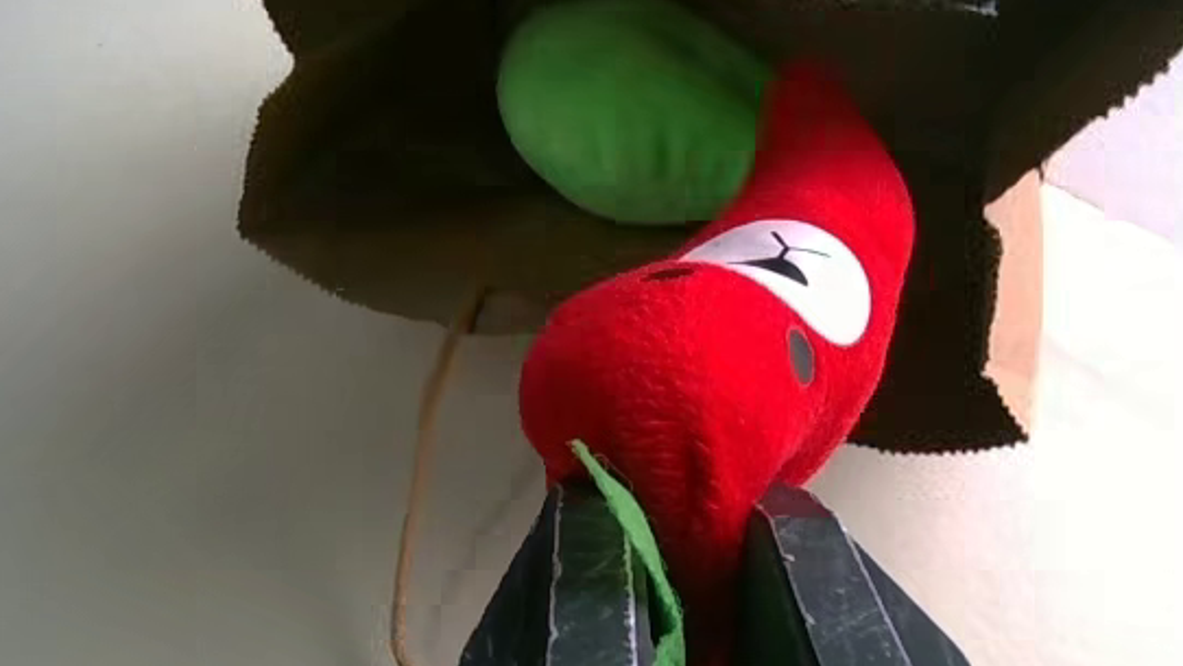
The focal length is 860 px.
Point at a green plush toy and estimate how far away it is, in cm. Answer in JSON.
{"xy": [627, 99], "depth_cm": 19.9}
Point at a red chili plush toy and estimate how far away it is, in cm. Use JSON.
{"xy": [714, 367], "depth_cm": 8.5}
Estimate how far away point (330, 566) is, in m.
0.215
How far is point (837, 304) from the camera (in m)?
0.115
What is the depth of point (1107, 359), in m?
0.235
